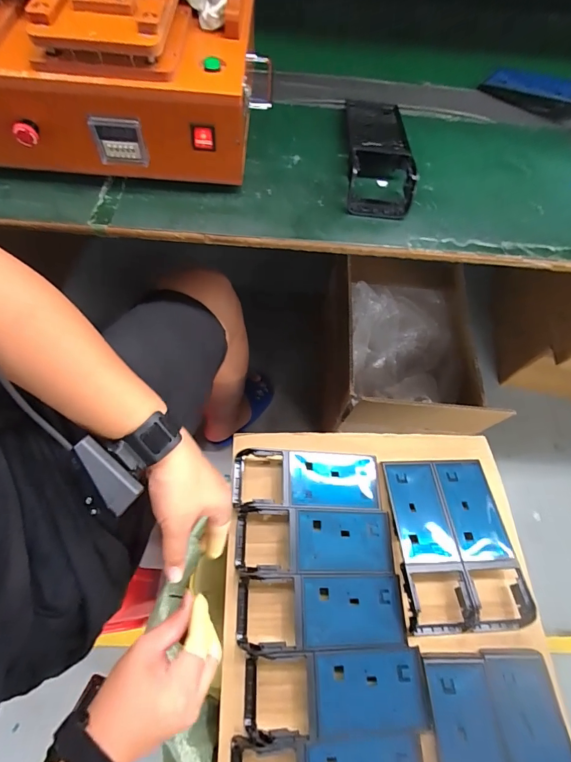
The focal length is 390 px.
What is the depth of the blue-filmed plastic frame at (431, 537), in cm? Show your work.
Edges: (429, 462), (461, 630)
Physical span ~ 22.9 cm
Span in pixels = sqrt((461 - 429)**2 + (630 - 462)**2) = 171 px
Depth = focal length * physical span / span in pixels = 390 * 22.9 / 171 = 52.2 cm
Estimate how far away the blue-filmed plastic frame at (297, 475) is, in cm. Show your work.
Edges: (233, 478), (377, 480)
Physical span ~ 20.5 cm
Span in pixels = sqrt((377 - 233)**2 + (480 - 478)**2) = 144 px
Depth = focal length * physical span / span in pixels = 390 * 20.5 / 144 = 55.5 cm
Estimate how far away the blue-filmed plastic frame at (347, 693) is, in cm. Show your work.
Edges: (244, 699), (425, 689)
Physical span ~ 20.6 cm
Span in pixels = sqrt((425 - 244)**2 + (699 - 689)**2) = 181 px
Depth = focal length * physical span / span in pixels = 390 * 20.6 / 181 = 44.4 cm
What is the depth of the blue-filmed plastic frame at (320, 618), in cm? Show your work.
Edges: (237, 614), (402, 612)
Physical span ~ 20.3 cm
Span in pixels = sqrt((402 - 237)**2 + (614 - 612)**2) = 165 px
Depth = focal length * physical span / span in pixels = 390 * 20.3 / 165 = 48.0 cm
